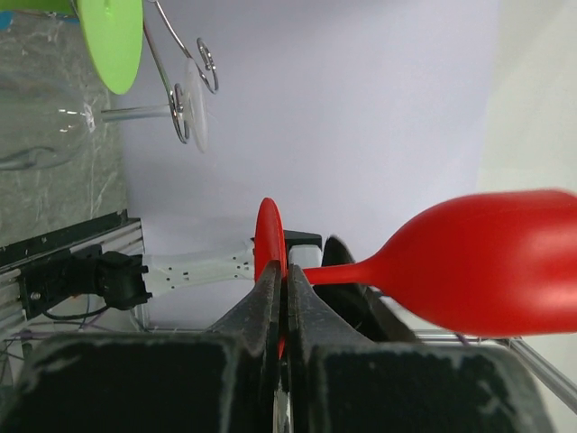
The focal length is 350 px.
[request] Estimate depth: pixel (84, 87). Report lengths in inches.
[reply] The camera is 26.4 inches from pixel (84, 87).
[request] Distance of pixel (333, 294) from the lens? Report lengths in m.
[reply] Looks like 0.291 meters.
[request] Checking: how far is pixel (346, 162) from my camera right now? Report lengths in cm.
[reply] Roughly 83.8 centimeters from the viewpoint.
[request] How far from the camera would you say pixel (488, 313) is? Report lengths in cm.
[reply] I'd say 16.0 centimeters.
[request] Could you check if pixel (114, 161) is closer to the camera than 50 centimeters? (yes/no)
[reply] No.
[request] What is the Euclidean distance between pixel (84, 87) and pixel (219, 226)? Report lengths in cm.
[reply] Roughly 40.8 centimeters.
